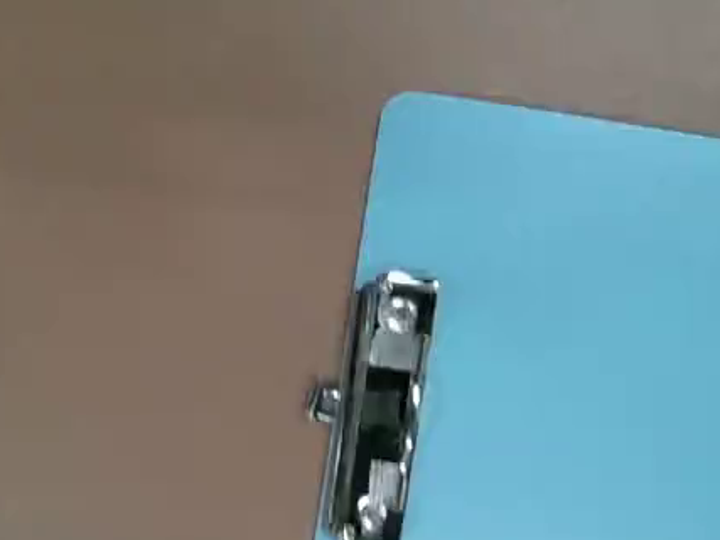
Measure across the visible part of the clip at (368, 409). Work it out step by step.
Actual size ≈ 3.8 cm
Opposite edges: (310, 400), (417, 417)
Size in pixels = √((417 − 310)² + (417 − 400)²) = 108 px
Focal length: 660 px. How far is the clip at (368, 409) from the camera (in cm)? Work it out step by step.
Distance from the camera = focal length × actual size / size in pixels = 660 × 3.8 / 108 = 23.2 cm
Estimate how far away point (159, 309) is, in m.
0.229
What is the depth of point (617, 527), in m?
0.231
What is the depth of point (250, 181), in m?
0.223
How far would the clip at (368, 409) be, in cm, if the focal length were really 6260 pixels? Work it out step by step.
Distance from the camera = focal length × actual size / size in pixels = 6260 × 3.8 / 108 = 220.3 cm
